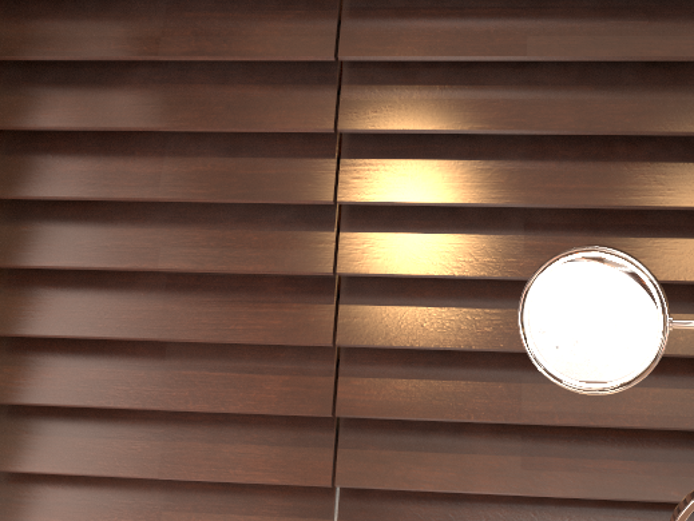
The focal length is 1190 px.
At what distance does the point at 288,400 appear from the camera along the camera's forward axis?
3209 millimetres

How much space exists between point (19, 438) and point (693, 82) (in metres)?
2.07

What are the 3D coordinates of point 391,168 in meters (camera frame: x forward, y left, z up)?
(3.13, -0.12, 0.24)

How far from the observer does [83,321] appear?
129 inches

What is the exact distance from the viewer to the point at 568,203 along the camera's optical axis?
3.04 metres

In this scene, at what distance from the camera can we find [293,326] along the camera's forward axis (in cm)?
319

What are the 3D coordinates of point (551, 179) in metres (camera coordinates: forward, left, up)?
(3.07, -0.53, 0.21)

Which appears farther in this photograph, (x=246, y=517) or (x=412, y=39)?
(x=246, y=517)

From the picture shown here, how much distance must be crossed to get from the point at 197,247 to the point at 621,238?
113 cm

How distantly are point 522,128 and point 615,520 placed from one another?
1063 millimetres

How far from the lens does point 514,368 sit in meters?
3.17

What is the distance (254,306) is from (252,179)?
35 cm

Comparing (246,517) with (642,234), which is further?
(246,517)

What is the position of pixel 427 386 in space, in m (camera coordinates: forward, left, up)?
(3.18, -0.21, -0.33)

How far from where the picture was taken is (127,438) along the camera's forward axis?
131 inches

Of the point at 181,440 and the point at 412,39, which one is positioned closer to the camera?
the point at 412,39

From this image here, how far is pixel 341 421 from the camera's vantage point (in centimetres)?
327

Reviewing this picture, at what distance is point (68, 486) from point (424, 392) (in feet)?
3.43

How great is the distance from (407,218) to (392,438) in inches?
23.5

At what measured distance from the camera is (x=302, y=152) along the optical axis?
3.18 m

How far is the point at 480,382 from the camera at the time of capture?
3167 millimetres
